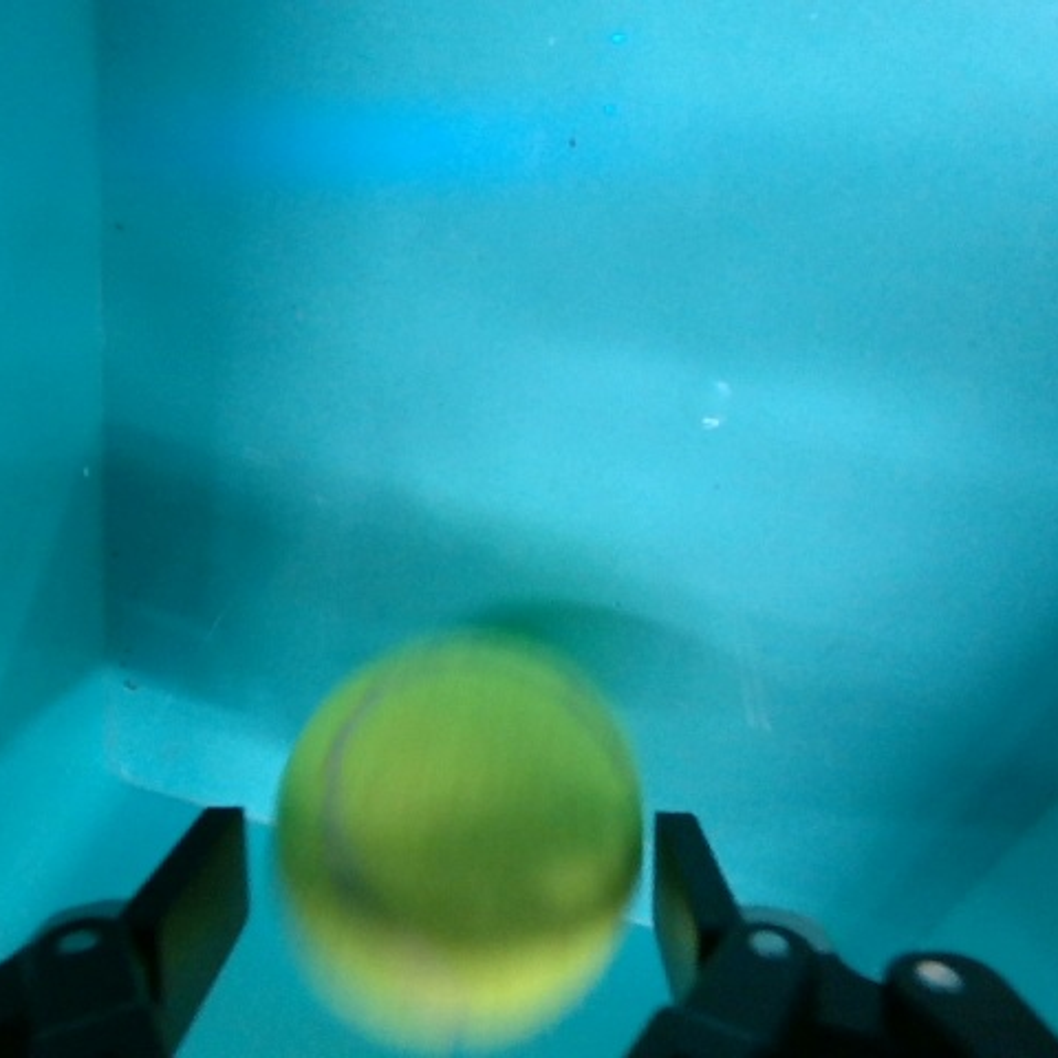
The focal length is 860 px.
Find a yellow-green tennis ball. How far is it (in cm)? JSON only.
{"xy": [459, 816], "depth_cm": 13.3}
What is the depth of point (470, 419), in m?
0.15
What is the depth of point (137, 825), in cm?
21.7
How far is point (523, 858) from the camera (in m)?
0.13
